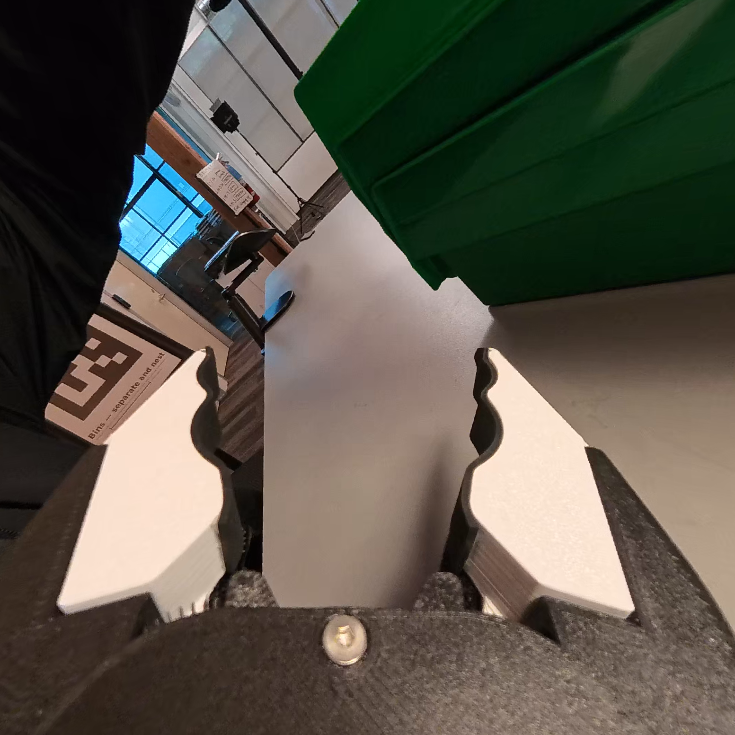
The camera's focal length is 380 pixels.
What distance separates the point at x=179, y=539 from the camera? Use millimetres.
63 millimeters
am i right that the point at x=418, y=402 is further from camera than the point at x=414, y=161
yes
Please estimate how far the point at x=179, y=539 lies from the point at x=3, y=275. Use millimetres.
272 millimeters
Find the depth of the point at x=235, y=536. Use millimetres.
74 millimeters
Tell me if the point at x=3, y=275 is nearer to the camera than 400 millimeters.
yes
